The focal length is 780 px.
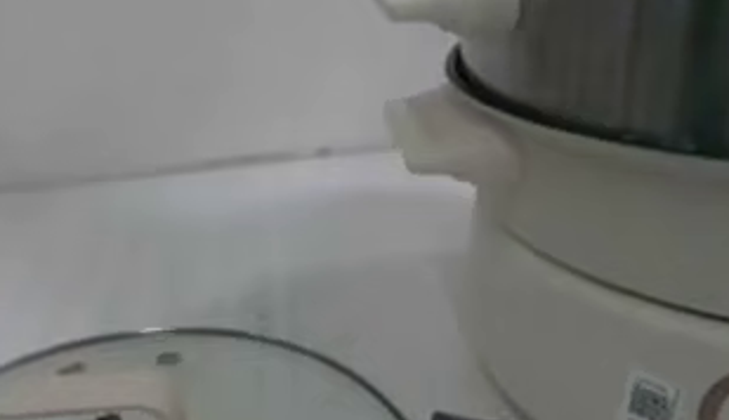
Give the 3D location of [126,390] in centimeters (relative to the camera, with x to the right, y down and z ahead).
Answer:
(-9.1, 6.9, 28.5)

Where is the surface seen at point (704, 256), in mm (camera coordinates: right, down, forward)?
(105, 15, 267)

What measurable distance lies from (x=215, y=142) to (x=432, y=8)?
430mm

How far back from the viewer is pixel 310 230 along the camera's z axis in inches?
22.39

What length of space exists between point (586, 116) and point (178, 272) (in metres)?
0.32

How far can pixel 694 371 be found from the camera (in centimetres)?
28.2

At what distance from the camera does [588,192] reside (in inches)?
11.19

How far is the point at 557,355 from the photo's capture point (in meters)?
0.32

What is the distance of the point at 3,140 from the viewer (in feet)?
2.17

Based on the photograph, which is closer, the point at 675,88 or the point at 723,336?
the point at 675,88

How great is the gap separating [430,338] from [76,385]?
20.6 centimetres

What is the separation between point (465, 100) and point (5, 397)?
21.7 cm

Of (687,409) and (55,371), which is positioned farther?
(55,371)

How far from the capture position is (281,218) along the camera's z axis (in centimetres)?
59.3

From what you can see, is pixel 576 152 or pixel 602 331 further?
pixel 602 331

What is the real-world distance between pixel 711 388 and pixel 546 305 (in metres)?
0.06

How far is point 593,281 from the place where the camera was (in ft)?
0.99

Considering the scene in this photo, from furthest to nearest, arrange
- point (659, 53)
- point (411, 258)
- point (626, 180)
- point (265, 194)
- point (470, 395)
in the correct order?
point (265, 194)
point (411, 258)
point (470, 395)
point (626, 180)
point (659, 53)

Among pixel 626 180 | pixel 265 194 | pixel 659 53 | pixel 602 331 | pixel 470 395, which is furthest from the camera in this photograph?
pixel 265 194

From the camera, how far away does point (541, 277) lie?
0.32 meters

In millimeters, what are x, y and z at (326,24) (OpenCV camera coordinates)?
(-34, -154, 662)

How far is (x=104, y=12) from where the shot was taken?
0.63 meters
